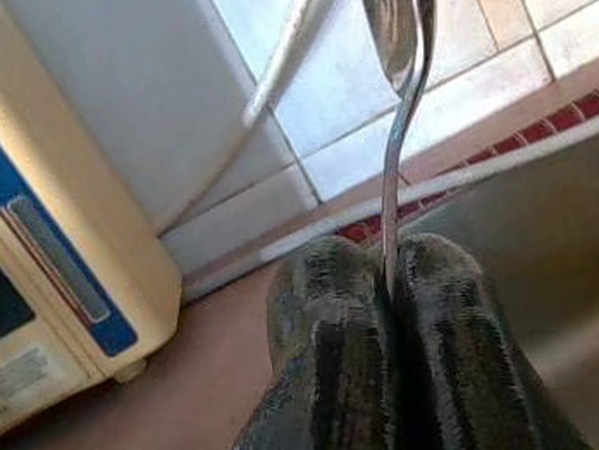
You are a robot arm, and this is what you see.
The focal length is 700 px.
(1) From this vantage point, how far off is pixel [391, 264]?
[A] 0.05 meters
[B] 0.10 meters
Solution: [B]
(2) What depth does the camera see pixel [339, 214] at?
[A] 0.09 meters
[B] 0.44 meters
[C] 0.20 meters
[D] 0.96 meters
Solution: [B]
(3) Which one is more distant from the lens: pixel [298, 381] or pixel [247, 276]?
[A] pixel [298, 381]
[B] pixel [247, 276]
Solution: [B]
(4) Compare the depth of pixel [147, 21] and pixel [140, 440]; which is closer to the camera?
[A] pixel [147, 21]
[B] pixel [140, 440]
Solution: [B]
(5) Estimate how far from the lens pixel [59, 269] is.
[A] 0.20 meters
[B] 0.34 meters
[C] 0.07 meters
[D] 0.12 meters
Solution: [B]
